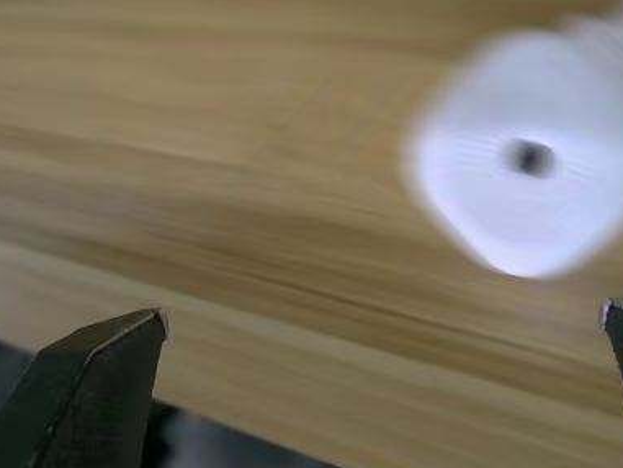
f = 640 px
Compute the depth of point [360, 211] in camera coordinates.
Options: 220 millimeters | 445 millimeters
220 millimeters
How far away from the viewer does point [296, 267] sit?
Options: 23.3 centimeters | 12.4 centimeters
23.3 centimeters
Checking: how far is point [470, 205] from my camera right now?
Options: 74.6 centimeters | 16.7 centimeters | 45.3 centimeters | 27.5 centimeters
16.7 centimeters
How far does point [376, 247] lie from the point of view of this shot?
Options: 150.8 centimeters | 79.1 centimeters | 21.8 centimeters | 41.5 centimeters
21.8 centimeters
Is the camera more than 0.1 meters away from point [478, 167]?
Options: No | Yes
Yes
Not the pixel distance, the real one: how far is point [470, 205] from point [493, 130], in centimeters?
2.1 centimeters.
